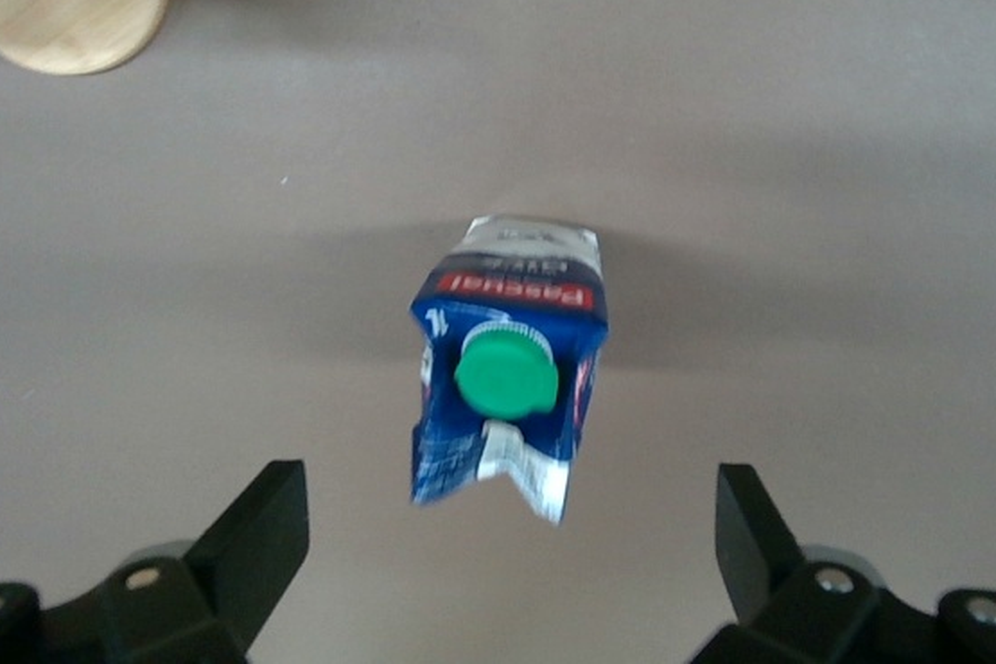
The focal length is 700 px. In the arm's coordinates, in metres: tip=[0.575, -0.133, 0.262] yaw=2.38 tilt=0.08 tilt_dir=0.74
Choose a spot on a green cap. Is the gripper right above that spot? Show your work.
Green cap: pixel (506, 372)
Spot straight below the gripper: (524, 395)
Offset right in the image ≈ -0.005 m
Offset up in the image ≈ 0.008 m
Image right, in the arm's axes = (cos(yaw), sin(yaw)) = (cos(2.38), sin(2.38)) = (-0.724, 0.690)
Image up, in the arm's axes = (-sin(yaw), cos(yaw)) = (-0.690, -0.724)
Move = offset right * image right + offset up * image up = -0.005 * (-0.724, 0.690) + 0.008 * (-0.690, -0.724) = (-0.002, -0.009) m
Target = tip + move = (0.575, -0.133) + (-0.002, -0.009) = (0.573, -0.142) m
Length of the move = sqrt((-0.002)^2 + (-0.009)^2) = 0.009 m
Lined up (within 0.02 m)? 0.009 < 0.02, so yes
